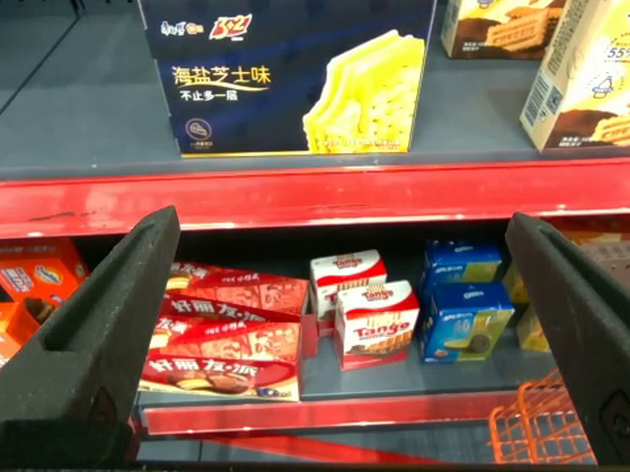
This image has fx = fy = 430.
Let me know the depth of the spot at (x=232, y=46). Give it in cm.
approximately 25.1 cm
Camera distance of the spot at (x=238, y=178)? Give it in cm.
approximately 30.7 cm
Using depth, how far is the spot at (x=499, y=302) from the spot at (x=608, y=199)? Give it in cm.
approximately 20.9 cm
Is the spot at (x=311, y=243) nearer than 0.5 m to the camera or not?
no
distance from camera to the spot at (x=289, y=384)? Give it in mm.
approximately 546 mm
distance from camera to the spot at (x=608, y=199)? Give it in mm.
approximately 339 mm
